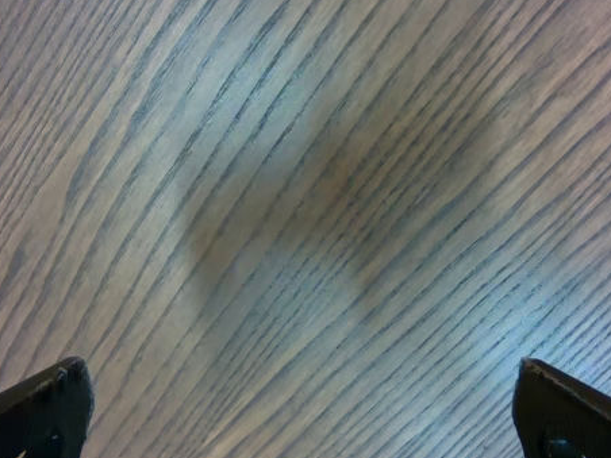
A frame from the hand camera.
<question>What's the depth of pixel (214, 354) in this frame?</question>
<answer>approximately 19.6 centimeters</answer>
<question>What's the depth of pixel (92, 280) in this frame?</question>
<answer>approximately 19.0 centimeters</answer>
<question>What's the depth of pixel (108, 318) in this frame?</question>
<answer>approximately 19.4 centimeters</answer>
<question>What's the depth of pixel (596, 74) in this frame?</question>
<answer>approximately 16.3 centimeters</answer>
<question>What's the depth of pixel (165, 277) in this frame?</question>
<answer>approximately 18.8 centimeters</answer>
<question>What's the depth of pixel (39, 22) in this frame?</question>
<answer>approximately 16.6 centimeters</answer>
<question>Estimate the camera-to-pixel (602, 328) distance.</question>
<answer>approximately 18.6 centimeters</answer>
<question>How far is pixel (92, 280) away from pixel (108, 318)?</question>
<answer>approximately 1.9 centimeters</answer>
